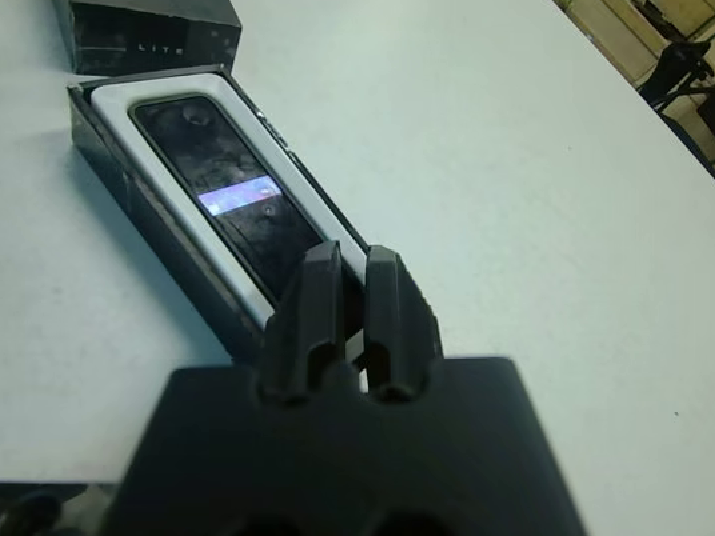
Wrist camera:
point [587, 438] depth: 16.0 centimeters.
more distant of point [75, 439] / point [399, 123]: Point [399, 123].
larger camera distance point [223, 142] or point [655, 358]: Point [655, 358].
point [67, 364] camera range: 9.1 centimeters.
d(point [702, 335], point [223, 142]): 30.0 centimeters.
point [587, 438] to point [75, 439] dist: 17.5 centimeters.
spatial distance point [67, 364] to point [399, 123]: 17.5 centimeters.
